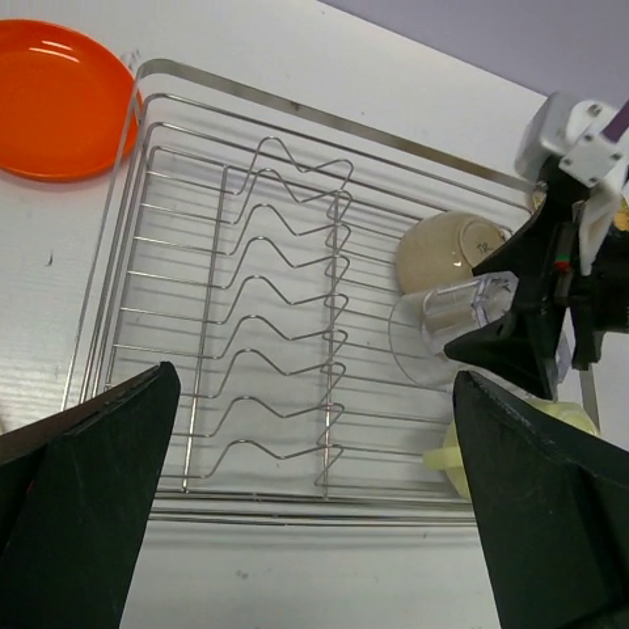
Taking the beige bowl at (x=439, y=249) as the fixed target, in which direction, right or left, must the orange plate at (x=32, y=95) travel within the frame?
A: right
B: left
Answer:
A
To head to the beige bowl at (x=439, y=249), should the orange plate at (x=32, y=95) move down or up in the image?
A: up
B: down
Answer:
B
